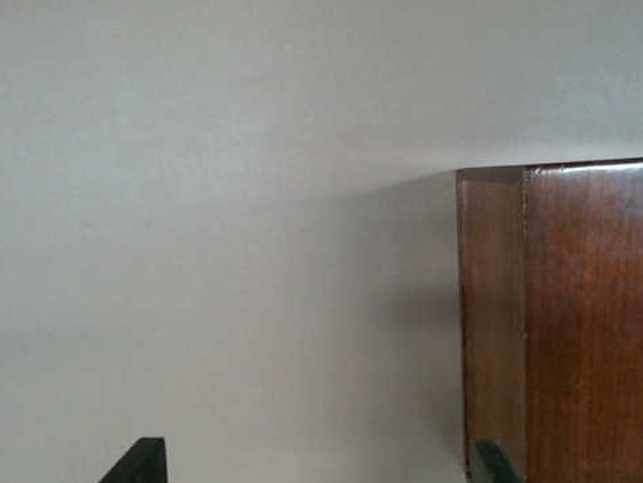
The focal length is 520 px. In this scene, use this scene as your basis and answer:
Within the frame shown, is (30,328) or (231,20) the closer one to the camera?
(231,20)

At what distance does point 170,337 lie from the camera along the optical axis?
0.580 meters

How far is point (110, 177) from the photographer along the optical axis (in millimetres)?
562

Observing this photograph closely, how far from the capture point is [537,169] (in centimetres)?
33.3

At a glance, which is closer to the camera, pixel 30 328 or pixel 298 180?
pixel 298 180

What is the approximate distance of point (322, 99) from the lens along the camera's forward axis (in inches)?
21.26

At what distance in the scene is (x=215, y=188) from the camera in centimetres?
55.7

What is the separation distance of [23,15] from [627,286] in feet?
1.977

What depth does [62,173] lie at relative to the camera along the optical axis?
22.20 inches

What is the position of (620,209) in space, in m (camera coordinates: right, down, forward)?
(0.197, -0.021, 0.330)

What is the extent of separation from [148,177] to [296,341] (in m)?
0.235

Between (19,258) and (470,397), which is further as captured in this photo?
(19,258)

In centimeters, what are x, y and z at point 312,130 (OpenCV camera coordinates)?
(-0.8, -11.3, 54.4)

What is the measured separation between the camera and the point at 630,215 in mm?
330

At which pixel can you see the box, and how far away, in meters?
(642, 345), 0.339 meters

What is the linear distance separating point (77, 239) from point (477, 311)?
425 millimetres

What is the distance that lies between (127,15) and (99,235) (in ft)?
0.740

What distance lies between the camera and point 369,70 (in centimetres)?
53.4
